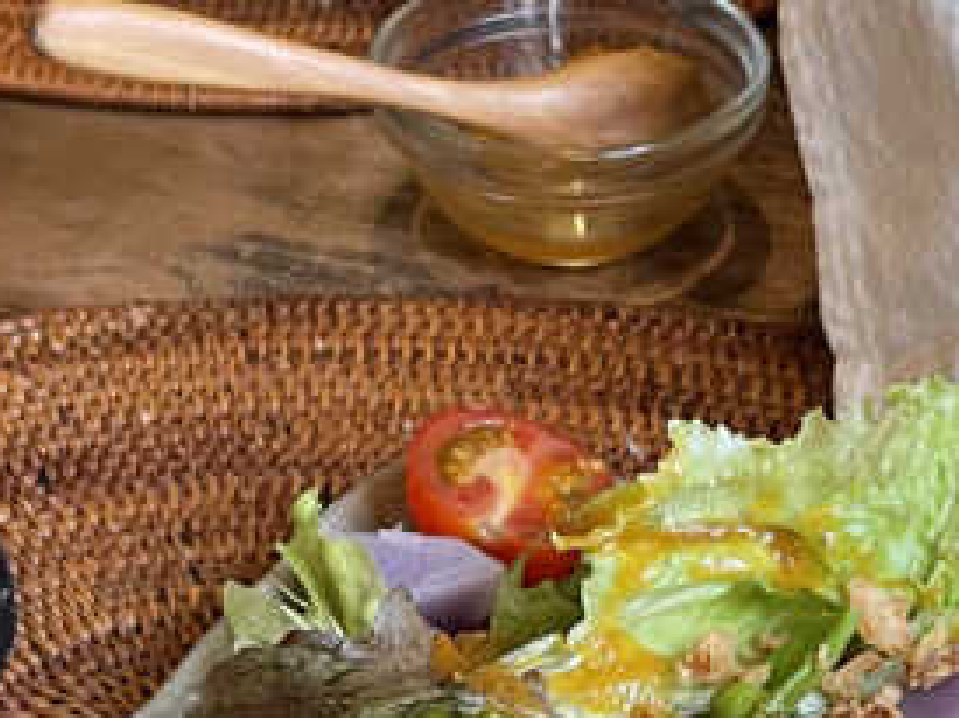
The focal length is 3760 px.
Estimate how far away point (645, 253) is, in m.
0.705
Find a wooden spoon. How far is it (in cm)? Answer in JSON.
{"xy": [341, 71], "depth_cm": 66.8}
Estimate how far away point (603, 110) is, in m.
0.689
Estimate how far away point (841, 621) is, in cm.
54.5
